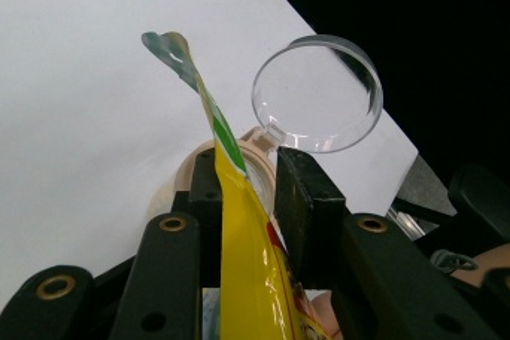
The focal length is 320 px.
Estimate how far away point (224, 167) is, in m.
0.102
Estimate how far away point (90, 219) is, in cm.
26.3
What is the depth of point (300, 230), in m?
0.083
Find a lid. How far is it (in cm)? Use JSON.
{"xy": [316, 88], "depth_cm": 20.3}
